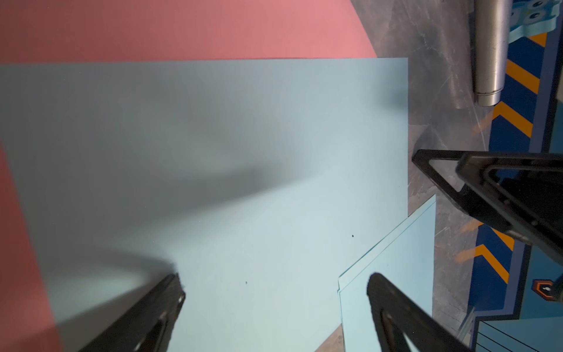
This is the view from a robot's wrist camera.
Could you estimate how far the pink sheet at pixel 183,28 is from the camera? In m, please. Leave out the unit. Answer: 0.087
the metal cylinder at pixel 490,52 further from lens than point 247,212 Answer: yes
Point 300,86 and point 477,337: which one is nearer to the camera? Answer: point 300,86
Tell me the distance from the viewpoint to point 89,192. In m, please. Leave out the unit. Answer: 0.076
i need the depth for point 147,184
In m, please. Leave out the unit. Answer: 0.087
What depth does the camera see point 231,52 at? In m, please. Leave out the unit. Answer: 0.100
distance from camera to point 218,198? In m, please. Leave out the unit. Answer: 0.105
